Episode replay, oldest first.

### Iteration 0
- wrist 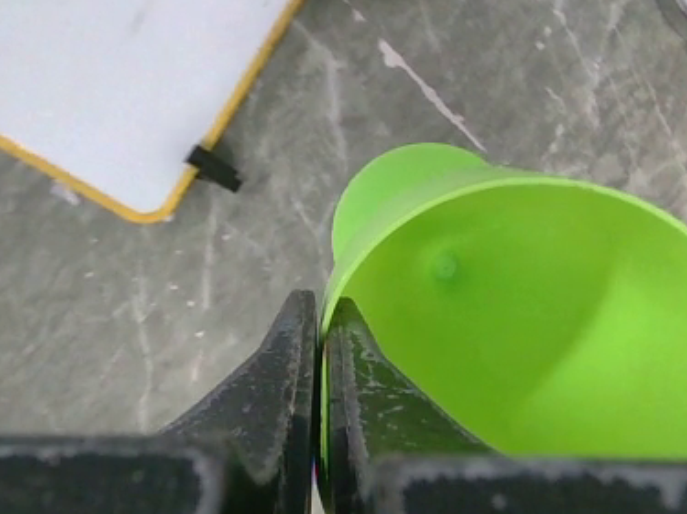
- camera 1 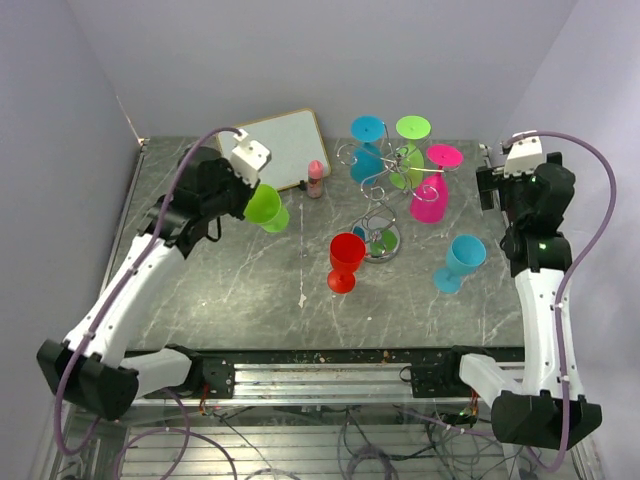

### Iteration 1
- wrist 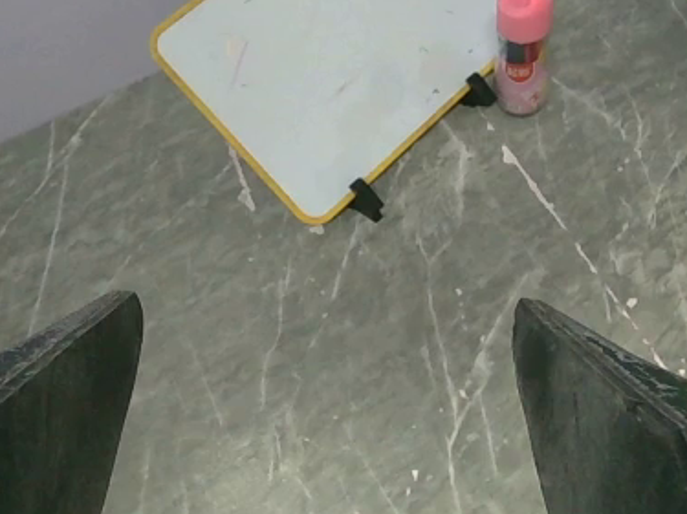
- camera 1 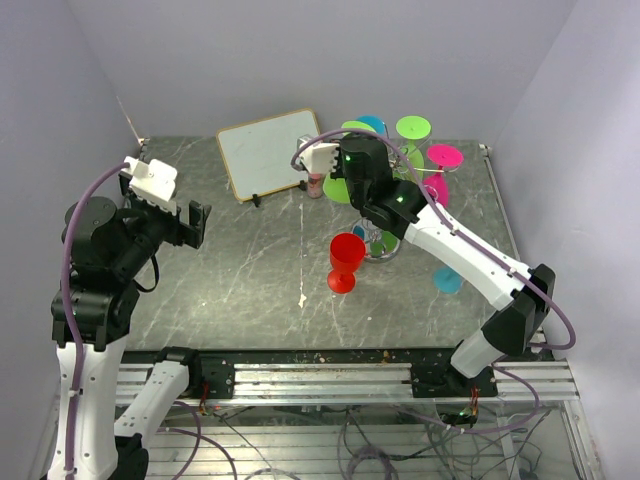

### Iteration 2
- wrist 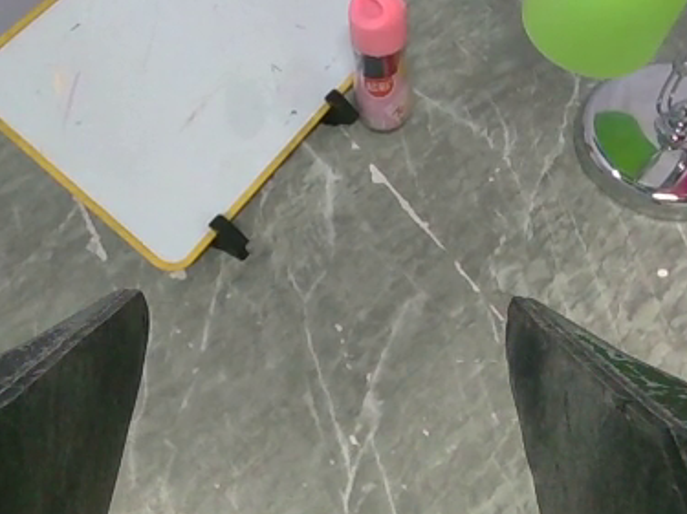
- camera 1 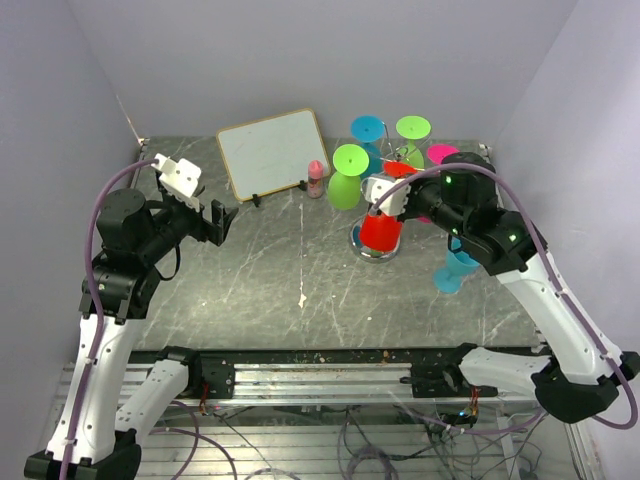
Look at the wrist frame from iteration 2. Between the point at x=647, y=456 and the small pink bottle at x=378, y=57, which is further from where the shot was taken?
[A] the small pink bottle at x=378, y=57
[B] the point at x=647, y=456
A
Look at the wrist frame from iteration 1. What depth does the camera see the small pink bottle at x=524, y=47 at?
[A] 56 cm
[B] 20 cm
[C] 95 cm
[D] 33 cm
A
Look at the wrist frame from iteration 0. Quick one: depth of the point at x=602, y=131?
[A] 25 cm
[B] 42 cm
B
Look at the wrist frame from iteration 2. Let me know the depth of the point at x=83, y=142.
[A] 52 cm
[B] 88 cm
A
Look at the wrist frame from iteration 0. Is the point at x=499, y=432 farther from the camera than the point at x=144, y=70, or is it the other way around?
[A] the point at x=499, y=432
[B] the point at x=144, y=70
B
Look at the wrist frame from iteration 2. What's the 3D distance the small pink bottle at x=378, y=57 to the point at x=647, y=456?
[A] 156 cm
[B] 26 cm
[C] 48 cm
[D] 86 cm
C
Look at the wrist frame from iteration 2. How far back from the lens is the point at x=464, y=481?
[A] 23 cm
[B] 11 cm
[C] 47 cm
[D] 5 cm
C
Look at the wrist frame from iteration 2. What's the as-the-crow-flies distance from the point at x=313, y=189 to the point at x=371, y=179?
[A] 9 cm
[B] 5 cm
B
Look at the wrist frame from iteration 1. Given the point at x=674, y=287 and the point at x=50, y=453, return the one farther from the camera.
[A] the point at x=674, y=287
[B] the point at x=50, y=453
A
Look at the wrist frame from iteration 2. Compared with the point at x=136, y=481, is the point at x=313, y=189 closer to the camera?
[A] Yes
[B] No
B
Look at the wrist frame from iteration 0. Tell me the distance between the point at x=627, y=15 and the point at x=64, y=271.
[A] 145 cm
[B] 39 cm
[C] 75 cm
B
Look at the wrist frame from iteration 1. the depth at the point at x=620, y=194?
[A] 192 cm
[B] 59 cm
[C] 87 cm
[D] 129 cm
B
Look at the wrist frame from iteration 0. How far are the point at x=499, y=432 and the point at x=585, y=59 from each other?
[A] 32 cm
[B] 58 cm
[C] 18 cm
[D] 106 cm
A
